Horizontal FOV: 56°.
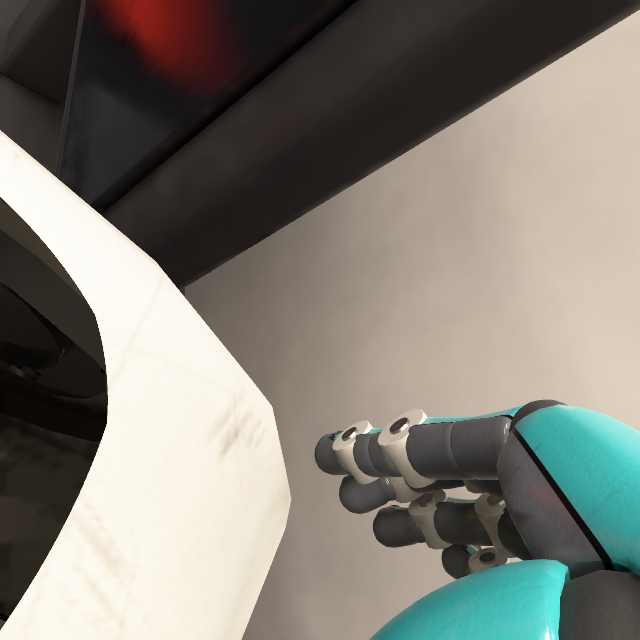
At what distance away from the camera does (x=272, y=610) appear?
0.961m

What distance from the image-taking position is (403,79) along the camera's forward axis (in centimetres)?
16.4

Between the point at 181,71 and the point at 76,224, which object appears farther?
the point at 181,71

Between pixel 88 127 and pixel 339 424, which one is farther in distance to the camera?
pixel 339 424

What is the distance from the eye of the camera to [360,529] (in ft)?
2.925

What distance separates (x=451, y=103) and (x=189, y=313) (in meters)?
0.167

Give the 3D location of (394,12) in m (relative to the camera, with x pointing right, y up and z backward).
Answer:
(0.020, 0.081, -0.158)

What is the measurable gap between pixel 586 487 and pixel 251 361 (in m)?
1.124

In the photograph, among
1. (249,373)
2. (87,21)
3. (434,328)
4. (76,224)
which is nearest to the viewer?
(76,224)

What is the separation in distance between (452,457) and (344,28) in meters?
0.128

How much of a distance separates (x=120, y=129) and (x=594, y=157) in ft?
2.409

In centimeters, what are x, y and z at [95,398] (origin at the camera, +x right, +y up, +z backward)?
(-1.7, -0.6, -4.6)

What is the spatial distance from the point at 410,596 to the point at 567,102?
72.2 cm

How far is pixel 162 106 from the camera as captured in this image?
225mm

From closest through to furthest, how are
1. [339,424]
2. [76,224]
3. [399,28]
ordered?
[76,224], [399,28], [339,424]

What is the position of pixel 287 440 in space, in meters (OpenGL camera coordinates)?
(-0.056, -0.209, -1.047)

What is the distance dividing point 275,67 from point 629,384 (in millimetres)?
650

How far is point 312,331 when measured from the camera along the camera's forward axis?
3.552 feet

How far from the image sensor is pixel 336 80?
0.170 meters

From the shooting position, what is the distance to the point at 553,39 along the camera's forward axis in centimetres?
15.5

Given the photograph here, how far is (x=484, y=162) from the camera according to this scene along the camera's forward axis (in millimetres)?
931

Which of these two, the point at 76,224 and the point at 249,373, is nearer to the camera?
the point at 76,224

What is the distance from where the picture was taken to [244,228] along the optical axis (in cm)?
22.0
